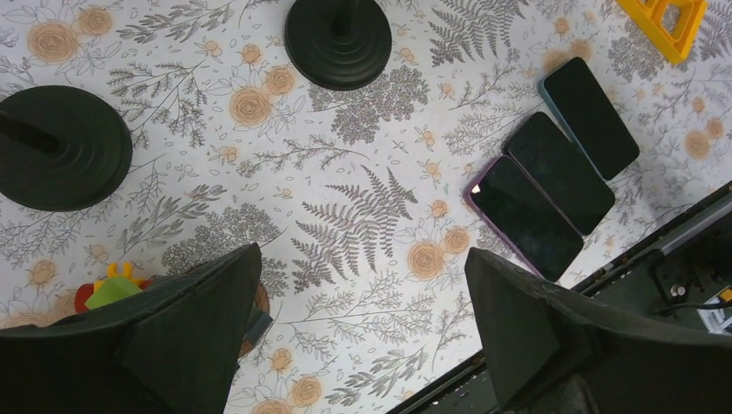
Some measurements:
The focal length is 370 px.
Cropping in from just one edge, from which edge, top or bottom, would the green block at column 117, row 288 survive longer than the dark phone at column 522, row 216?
top
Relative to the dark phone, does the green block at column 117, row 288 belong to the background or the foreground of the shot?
the foreground
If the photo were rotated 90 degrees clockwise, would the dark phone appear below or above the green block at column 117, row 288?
below
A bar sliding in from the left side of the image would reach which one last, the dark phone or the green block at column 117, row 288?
the dark phone
